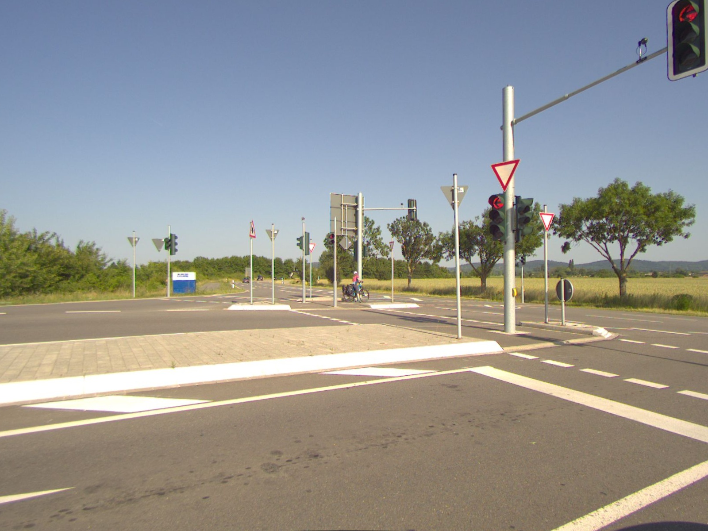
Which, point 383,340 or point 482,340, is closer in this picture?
point 383,340

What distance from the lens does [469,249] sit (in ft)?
172

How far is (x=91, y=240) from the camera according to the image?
4438cm

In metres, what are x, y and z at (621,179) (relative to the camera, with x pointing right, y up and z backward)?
(19.69, 6.05, -32.41)

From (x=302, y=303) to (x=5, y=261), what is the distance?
20.4 m

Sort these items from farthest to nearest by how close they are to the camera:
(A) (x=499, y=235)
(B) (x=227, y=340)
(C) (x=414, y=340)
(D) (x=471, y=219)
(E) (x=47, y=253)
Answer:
(D) (x=471, y=219) → (E) (x=47, y=253) → (A) (x=499, y=235) → (C) (x=414, y=340) → (B) (x=227, y=340)

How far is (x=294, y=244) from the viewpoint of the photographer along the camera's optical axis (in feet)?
80.6

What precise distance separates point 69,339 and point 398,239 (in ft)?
170

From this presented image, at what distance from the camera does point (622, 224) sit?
36683mm

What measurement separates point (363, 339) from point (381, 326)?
2160 millimetres

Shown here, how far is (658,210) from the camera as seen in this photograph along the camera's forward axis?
3111 centimetres

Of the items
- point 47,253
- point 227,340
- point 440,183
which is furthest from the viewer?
point 47,253

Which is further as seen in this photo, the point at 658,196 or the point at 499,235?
the point at 658,196

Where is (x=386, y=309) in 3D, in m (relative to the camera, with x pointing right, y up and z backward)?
(1.27, -1.67, -17.25)

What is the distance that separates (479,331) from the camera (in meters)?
10.5

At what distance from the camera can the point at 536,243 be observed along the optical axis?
47.4 meters

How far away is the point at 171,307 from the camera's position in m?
14.9

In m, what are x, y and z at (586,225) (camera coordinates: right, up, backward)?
(20.26, 3.29, -38.18)

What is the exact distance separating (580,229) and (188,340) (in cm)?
3670

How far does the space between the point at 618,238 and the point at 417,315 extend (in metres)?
27.8

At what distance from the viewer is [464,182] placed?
9006 millimetres

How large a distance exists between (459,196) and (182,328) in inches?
273

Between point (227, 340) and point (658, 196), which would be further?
point (658, 196)
